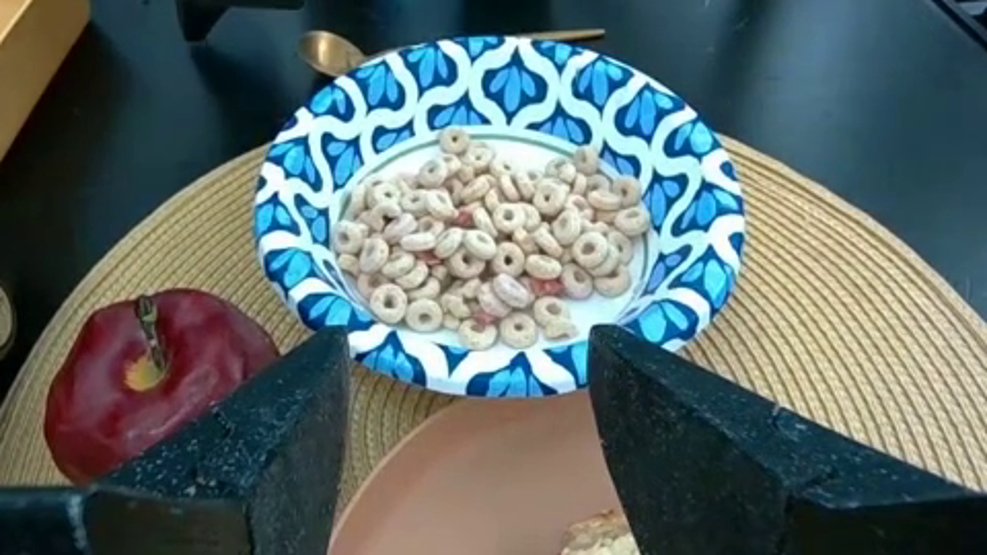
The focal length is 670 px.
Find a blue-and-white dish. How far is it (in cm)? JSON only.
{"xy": [541, 97], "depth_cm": 31.1}
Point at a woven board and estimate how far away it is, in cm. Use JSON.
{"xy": [844, 334], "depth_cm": 25.1}
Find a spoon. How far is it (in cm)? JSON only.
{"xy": [327, 50], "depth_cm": 37.4}
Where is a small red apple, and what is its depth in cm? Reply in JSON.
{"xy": [167, 350], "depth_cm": 17.4}
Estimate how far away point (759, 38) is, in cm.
38.1
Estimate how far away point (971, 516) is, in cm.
4.1
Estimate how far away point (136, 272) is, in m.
0.288
